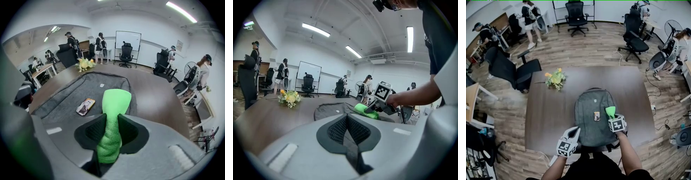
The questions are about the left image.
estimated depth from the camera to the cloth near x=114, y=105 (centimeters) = 10
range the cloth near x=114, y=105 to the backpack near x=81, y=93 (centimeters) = 18
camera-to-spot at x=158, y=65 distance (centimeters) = 115
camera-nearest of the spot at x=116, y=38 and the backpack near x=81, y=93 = backpack near x=81, y=93
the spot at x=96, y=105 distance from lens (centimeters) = 18
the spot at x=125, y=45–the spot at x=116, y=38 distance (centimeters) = 57
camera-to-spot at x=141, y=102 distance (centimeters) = 22
